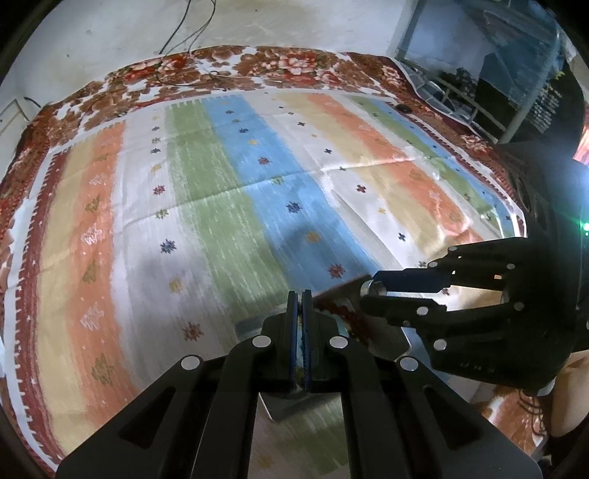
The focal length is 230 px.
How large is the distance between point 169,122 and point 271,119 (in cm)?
25.3

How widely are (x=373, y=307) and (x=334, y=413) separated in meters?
0.148

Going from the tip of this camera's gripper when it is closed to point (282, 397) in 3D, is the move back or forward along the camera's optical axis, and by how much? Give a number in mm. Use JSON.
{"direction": "forward", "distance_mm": 58}

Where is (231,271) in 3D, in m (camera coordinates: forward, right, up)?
(0.269, -0.082, -0.034)

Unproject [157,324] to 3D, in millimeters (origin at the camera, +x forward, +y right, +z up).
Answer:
(206, -158, -90)

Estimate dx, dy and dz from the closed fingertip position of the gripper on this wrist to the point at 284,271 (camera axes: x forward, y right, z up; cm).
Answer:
(15.1, -1.8, 0.0)

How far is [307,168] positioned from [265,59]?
0.702 m

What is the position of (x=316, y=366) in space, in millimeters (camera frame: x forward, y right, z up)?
(69, 6, -42)

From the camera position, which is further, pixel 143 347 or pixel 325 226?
pixel 325 226

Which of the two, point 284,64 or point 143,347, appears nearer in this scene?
point 143,347

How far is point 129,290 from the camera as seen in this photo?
0.711ft

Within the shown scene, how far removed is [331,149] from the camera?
0.450 m

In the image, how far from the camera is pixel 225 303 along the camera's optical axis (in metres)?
0.244

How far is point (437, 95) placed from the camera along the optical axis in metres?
0.913

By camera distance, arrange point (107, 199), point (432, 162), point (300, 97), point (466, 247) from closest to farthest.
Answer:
point (466, 247) < point (107, 199) < point (432, 162) < point (300, 97)

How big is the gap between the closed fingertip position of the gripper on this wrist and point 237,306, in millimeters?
140

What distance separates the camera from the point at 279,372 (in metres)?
0.068

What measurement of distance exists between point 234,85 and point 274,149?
0.421 meters

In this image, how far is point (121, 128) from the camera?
0.390 m

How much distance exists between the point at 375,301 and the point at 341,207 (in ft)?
0.779

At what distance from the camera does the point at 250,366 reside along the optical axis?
0.065 m

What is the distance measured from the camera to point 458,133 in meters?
0.761

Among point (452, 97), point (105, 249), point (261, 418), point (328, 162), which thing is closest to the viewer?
point (261, 418)

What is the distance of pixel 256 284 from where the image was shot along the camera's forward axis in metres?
0.266

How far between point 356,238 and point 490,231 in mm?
400

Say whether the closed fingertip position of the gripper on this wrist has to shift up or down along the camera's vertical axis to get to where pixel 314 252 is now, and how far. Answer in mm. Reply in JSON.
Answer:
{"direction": "up", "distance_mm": 23}

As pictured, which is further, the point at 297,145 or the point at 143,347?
the point at 297,145
